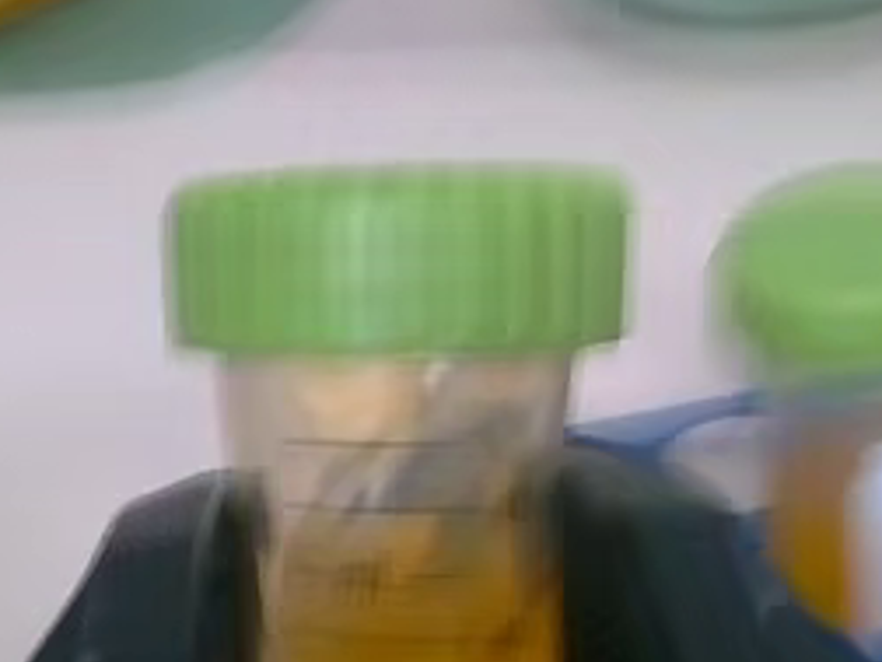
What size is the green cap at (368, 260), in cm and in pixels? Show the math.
Actual size: about 3.2 cm
Edges: (173, 260), (624, 260)
Size in the image = 624 - 173 = 451 px
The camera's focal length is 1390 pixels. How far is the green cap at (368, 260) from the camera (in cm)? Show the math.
Distance = focal length * actual size / size in the image = 1390 * 3.2 / 451 = 9.9 cm
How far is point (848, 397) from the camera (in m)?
0.188
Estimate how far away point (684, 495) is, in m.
0.096
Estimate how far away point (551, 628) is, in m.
0.105
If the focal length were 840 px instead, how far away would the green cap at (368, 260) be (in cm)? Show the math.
Distance = focal length * actual size / size in the image = 840 * 3.2 / 451 = 6.0 cm
